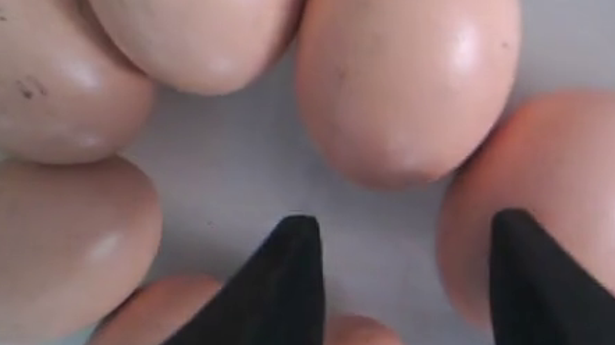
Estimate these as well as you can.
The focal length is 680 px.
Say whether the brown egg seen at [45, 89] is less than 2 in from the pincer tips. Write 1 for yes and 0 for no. 0
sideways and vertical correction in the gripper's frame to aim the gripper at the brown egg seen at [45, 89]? 2.7 in to the left and 1.0 in up
